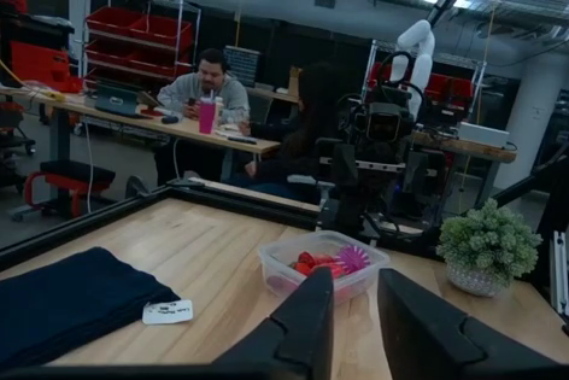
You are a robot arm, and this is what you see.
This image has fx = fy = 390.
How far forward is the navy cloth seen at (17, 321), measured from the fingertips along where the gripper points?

~8 inches.

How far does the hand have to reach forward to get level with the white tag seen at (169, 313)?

~10 inches.

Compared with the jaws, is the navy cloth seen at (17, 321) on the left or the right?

Left.

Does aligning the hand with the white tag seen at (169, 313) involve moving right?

No.

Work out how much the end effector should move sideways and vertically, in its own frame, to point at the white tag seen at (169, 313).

Left: 7 inches and down: 7 inches.

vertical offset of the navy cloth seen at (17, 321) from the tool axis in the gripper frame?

Down: 6 inches.

